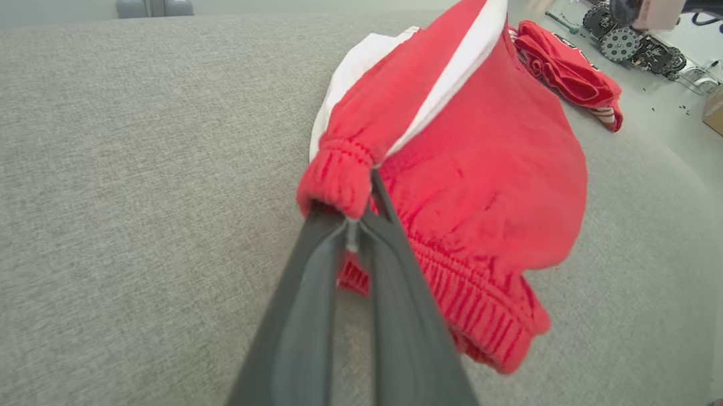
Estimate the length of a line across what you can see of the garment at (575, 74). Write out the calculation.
True size ≈ 15.2 cm
Endpoints: (515, 32), (618, 105)
Size in pixels = √((618 - 515)² + (105 - 32)²) = 126 px
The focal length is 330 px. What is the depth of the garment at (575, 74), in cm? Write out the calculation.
Depth = focal length × true size / size in pixels = 330 × 15.2 / 126 = 39.8 cm
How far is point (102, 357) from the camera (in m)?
0.11
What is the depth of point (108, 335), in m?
0.12
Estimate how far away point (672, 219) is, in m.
0.32
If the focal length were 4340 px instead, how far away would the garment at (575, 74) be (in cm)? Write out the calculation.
Depth = focal length × true size / size in pixels = 4340 × 15.2 / 126 = 523.6 cm
